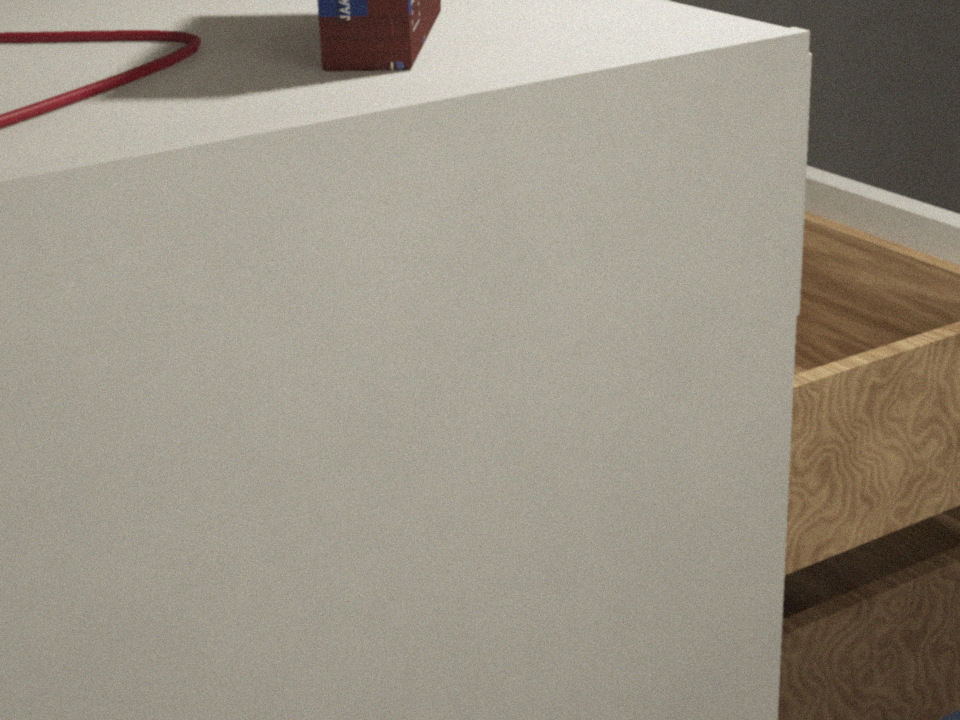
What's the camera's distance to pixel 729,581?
Around 55.0 cm.
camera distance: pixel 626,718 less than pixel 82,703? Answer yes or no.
No.
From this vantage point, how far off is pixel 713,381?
Around 51.5 cm.
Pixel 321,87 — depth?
Around 44.6 cm.
